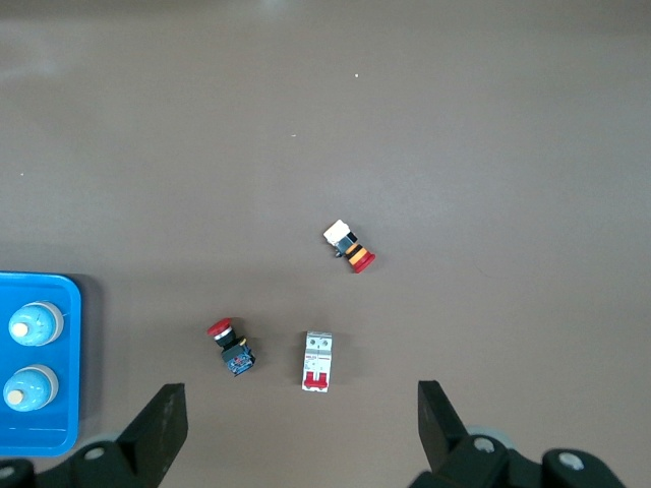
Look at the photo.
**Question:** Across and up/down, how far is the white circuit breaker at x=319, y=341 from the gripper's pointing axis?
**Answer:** right: 0.003 metres, then down: 0.118 metres

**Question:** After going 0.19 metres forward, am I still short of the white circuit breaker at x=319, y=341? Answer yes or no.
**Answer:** yes

